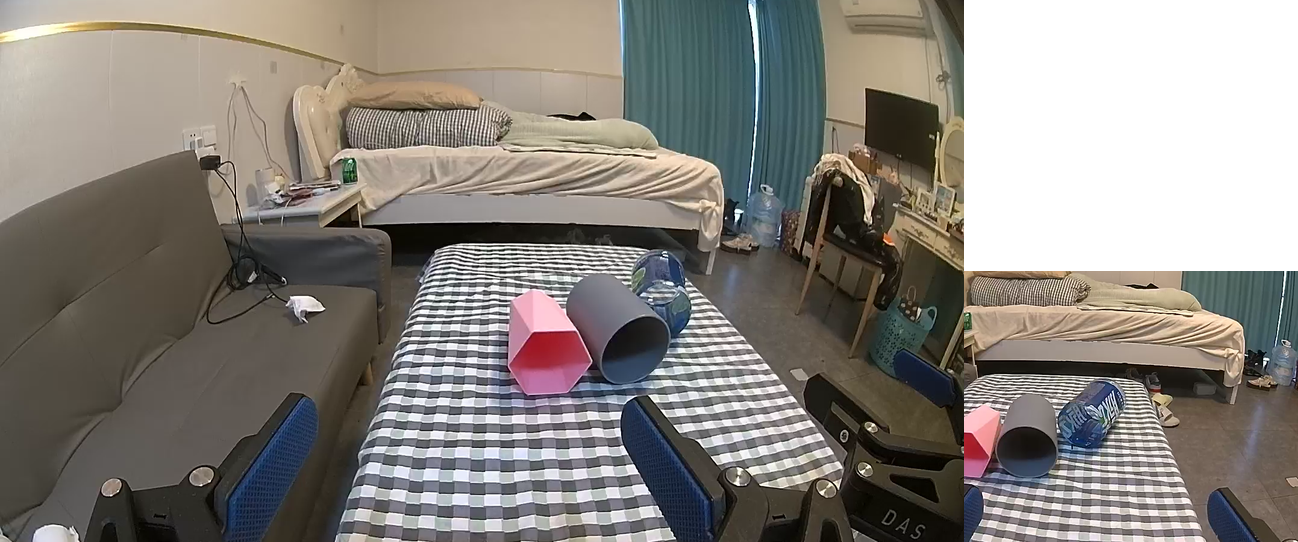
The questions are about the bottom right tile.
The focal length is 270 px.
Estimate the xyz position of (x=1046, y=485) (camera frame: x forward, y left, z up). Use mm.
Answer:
(280, 92, -89)

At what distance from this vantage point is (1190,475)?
1144 mm

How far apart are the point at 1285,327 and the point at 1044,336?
324.9 centimetres

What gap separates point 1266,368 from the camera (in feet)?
10.263

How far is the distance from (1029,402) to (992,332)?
148.0 centimetres

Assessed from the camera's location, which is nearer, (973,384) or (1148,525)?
(1148,525)

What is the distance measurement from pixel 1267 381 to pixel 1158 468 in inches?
97.65

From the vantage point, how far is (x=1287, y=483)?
110.9 centimetres

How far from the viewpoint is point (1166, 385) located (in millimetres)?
2034

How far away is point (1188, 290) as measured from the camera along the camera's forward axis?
3032 millimetres

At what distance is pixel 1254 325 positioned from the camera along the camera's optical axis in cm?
329.3

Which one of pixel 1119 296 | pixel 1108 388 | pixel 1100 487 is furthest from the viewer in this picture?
pixel 1119 296

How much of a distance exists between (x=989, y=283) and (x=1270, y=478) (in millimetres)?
2115

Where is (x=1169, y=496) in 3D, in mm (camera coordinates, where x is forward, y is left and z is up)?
(289, -45, -101)

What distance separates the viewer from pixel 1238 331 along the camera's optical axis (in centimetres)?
168.1

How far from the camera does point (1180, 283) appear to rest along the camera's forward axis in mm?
2986

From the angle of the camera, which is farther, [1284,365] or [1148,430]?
[1284,365]

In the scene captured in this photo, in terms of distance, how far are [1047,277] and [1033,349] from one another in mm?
563

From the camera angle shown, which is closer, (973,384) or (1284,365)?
(973,384)

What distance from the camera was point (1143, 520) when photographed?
253 mm

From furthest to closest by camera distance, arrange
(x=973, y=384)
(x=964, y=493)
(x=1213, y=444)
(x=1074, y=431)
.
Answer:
(x=1213, y=444), (x=973, y=384), (x=1074, y=431), (x=964, y=493)

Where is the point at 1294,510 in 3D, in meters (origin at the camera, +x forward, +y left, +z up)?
(0.947, -0.726, -0.437)

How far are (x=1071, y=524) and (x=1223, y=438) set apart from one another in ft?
4.459
